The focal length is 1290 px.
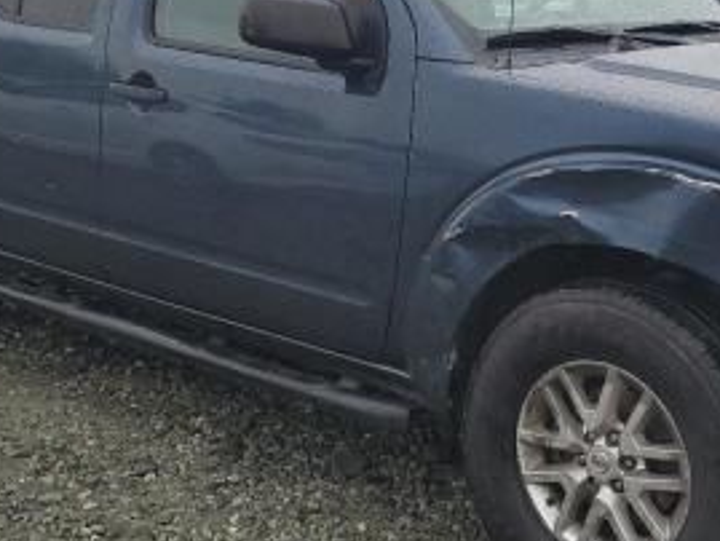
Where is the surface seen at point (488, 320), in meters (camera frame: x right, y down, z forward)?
(0.32, 0.12, 3.22)

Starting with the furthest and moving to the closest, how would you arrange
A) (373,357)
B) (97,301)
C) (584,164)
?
(97,301)
(373,357)
(584,164)

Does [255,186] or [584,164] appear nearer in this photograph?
[584,164]

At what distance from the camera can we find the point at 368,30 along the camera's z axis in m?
3.31

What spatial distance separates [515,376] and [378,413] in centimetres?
48

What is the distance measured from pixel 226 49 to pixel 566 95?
1124mm

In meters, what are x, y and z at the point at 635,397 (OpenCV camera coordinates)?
(0.63, 0.29, 2.94)

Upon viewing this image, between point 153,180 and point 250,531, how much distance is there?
108 cm

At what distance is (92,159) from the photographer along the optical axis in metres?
4.07

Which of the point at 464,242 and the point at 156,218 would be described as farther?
the point at 156,218

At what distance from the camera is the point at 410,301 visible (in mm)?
3296

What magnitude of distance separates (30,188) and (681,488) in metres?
2.44

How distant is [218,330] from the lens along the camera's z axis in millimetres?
3913

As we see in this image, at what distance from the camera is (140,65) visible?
3.89m

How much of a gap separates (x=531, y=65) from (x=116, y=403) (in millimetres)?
2030

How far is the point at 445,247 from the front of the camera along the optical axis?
3181 millimetres

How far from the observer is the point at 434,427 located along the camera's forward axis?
12.7 feet

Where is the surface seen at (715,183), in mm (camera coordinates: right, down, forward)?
(775, -189, 2761)

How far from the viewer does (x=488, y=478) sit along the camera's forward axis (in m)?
3.18

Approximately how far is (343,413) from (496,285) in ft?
2.04

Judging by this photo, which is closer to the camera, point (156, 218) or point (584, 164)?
point (584, 164)

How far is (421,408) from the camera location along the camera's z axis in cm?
346

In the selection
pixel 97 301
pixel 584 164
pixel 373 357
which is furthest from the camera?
pixel 97 301
